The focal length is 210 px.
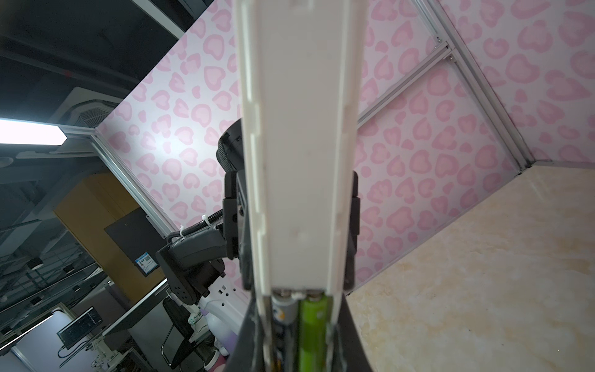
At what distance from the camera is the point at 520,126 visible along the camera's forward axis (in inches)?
22.92

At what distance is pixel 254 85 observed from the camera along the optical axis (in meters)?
0.049

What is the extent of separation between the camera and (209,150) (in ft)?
2.329

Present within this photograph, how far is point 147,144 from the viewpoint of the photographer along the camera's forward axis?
2.351 ft

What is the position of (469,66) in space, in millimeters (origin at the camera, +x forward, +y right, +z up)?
(585, 487, 319)

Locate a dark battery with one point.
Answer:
[281,321]

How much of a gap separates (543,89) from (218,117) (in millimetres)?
857

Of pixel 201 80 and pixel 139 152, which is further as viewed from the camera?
pixel 139 152

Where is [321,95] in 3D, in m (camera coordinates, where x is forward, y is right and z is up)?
(0.049, 0.006, 0.020)

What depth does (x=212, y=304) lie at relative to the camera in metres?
0.414

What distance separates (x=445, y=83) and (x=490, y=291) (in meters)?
0.535

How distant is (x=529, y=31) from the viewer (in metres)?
0.439

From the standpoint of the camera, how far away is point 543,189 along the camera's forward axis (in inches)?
19.48

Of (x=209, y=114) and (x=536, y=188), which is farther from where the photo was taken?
(x=209, y=114)

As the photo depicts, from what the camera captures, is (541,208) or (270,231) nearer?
(270,231)

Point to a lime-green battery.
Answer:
[310, 332]

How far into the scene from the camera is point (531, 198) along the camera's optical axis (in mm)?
496

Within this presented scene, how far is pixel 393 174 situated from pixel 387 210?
11.6 centimetres

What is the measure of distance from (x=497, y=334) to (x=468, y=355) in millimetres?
57
